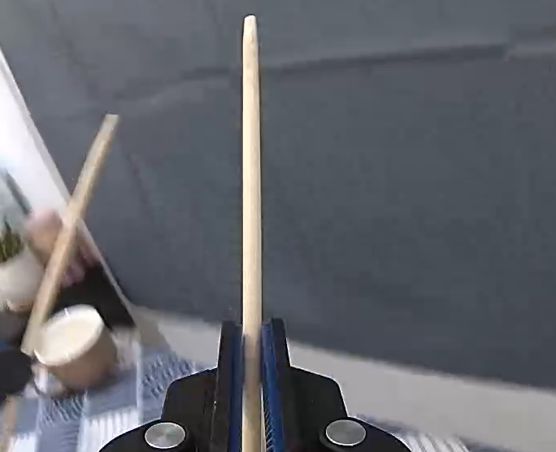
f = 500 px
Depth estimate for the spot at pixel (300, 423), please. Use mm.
Depth: 86 mm.
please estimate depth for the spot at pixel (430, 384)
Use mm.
Maybe 459 mm.
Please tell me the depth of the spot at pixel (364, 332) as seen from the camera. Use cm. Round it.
Looks like 48 cm.
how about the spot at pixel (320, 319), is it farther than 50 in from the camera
no
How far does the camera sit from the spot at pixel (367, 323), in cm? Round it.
Looks like 47 cm.
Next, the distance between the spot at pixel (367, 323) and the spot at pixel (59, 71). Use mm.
Looks like 426 mm.
